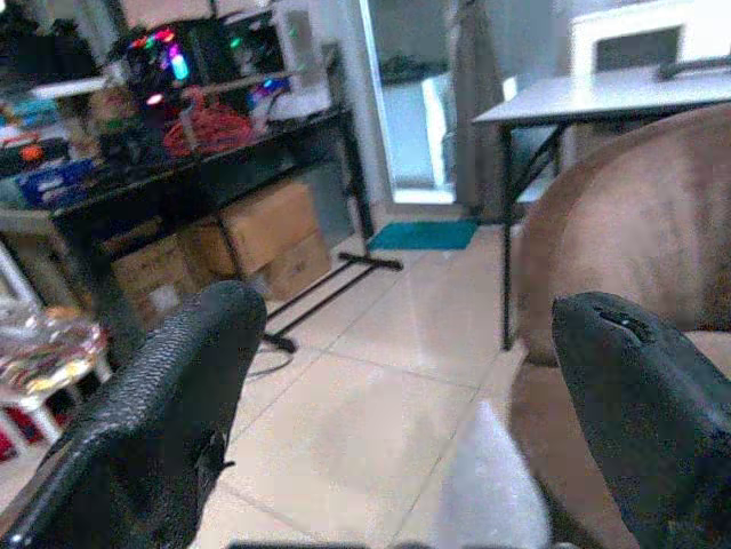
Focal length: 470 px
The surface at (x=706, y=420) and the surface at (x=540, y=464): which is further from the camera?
The surface at (x=540, y=464).
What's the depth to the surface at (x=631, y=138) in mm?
About 832 mm.
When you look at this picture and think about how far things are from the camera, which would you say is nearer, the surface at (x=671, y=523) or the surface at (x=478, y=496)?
The surface at (x=671, y=523).
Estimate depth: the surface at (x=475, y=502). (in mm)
About 629 mm.
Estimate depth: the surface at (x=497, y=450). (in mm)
About 675 mm.
